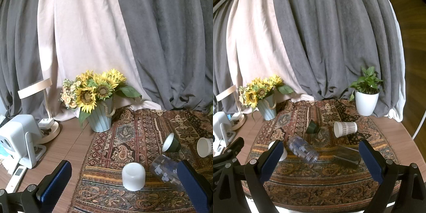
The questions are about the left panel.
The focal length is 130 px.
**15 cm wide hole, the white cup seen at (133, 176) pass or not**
yes

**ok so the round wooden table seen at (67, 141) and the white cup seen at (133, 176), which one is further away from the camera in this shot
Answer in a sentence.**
The more distant is the round wooden table.

